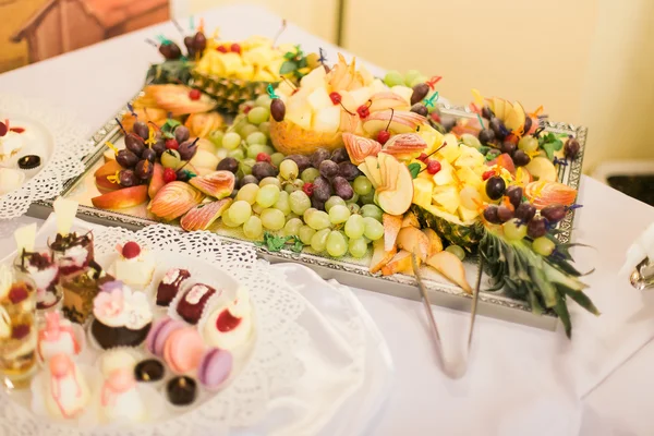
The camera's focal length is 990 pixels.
the cupcake at (120,316) range from camera = 87.2 cm
the apple slice at (121,198) distance from the silver serving tray at (332,266) = 24.8 cm
camera-to-macaron at (183,350) distance = 85.1 cm
dist the cupcake at (120,316) to the purple macaron at (215,367) = 10.4 cm
viewer distance to the silver serving tray at (332,266) = 100.7 cm
the purple macaron at (215,367) observed depth = 83.3 cm
